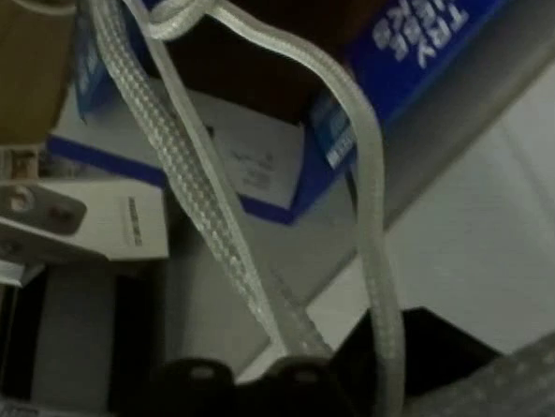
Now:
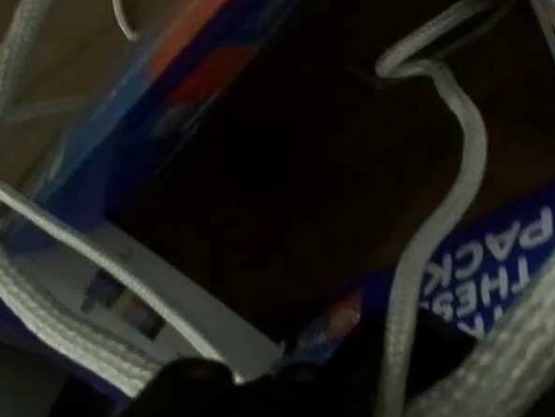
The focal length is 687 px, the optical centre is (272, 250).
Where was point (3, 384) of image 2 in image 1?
[68, 299]
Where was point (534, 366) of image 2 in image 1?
moved
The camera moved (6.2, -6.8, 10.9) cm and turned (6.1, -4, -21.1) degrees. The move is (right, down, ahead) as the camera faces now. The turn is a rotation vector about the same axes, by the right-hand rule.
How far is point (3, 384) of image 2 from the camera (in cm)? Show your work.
In image 1: (68, 299)
Lens distortion: small
Without the rotation = (68, 299) rotated by (-6.1, 4, 21.1) degrees = (100, 302)
Disparity in x = 100 - 3 = 97 px
Pixels from centre = 100 - 272 = -172 px
Depth = (focal length × move right - pixels from centre × move ahead) / disparity = (687 × 6.2 - (-172) × 10.9) / 97 = (4259.4 - (-1874.8)) / 97 = 6134.2 / 97 = 63.2 cm
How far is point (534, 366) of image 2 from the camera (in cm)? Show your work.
In image 1: it moved, so can't triangulate
Depth ≈ 12.3 cm
